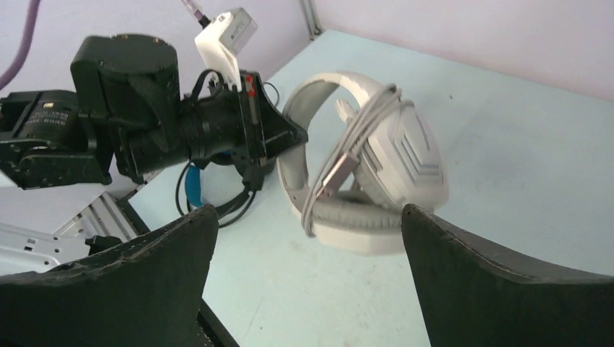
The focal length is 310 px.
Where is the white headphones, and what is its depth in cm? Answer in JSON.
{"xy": [387, 150], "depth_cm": 25.5}
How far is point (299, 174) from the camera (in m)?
0.392
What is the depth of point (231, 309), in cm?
49.6
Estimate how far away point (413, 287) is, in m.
0.446
